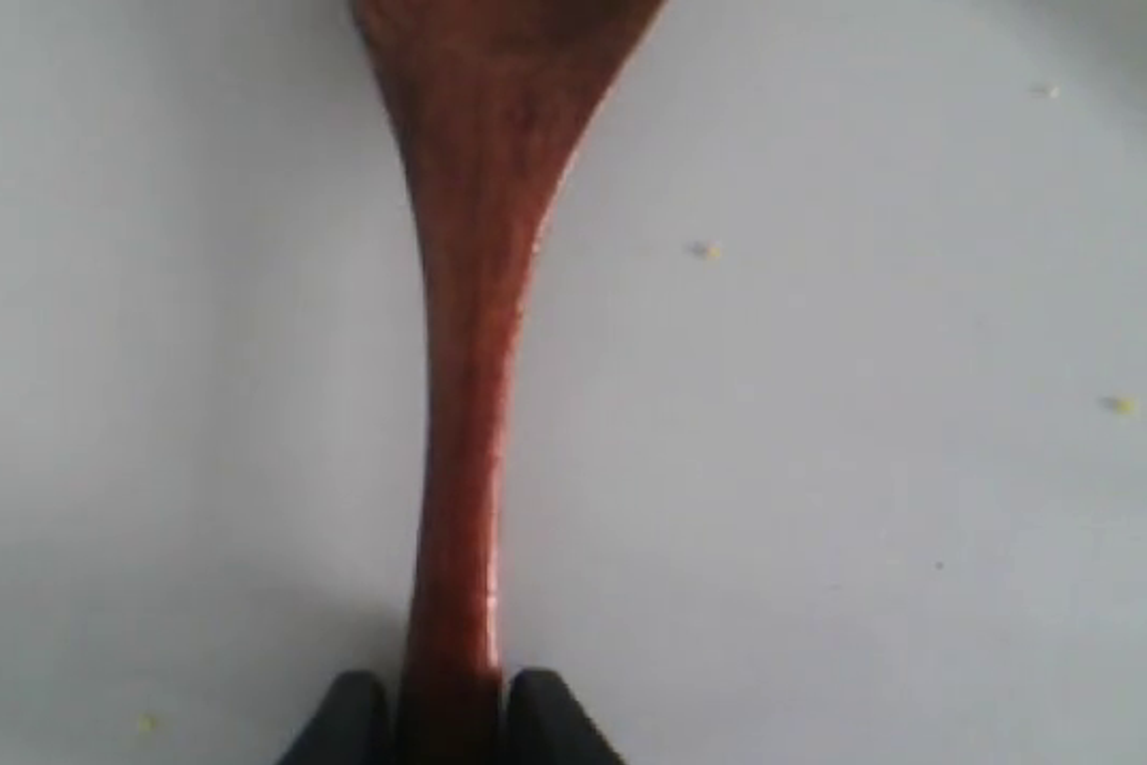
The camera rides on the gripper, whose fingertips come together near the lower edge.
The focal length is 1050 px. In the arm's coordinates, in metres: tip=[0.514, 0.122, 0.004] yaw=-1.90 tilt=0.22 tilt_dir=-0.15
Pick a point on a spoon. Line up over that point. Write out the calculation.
Spoon: pixel (494, 84)
Spot straight below the gripper: (454, 748)
Offset right in the picture ~ 0.002 m
Offset up in the picture ~ 0.071 m
Picture right, in the arm's axes = (cos(yaw), sin(yaw)) = (cos(-1.90), sin(-1.90)) = (-0.323, -0.946)
Picture up, in the arm's axes = (-sin(yaw), cos(yaw)) = (0.946, -0.323)
Move = offset right * picture right + offset up * picture up = 0.002 * (-0.323, -0.946) + 0.071 * (0.946, -0.323) = (0.067, -0.025) m
Target = tip + move = (0.514, 0.122) + (0.067, -0.025) = (0.581, 0.097) m
Length of the move = sqrt(0.067**2 + (-0.025)**2) = 0.072 m
Lined up to begin with (within 0.02 m)? 0.072 >= 0.02, so no
